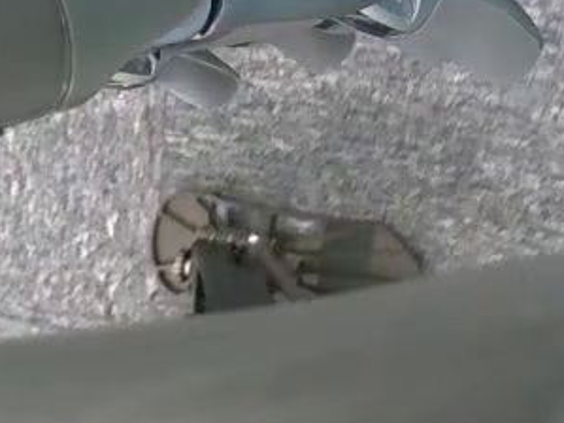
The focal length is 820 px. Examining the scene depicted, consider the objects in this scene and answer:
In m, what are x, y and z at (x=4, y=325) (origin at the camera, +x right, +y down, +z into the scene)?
(-0.230, 0.096, 0.682)

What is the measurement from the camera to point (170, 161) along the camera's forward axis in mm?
611

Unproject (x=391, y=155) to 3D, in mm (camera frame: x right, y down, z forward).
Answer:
(77, -38, 567)

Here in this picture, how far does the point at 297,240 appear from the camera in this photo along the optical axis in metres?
0.58

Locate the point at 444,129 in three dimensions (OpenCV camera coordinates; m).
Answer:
(0.111, -0.055, 0.554)

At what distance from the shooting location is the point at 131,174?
2.039ft

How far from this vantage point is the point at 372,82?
1.836 ft

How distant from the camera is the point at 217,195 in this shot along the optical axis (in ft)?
1.99

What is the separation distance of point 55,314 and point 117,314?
0.183 ft

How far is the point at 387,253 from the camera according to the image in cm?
56.9

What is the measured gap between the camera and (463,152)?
1.818 feet

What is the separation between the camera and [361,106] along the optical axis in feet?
1.85

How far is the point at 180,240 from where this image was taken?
0.60 meters
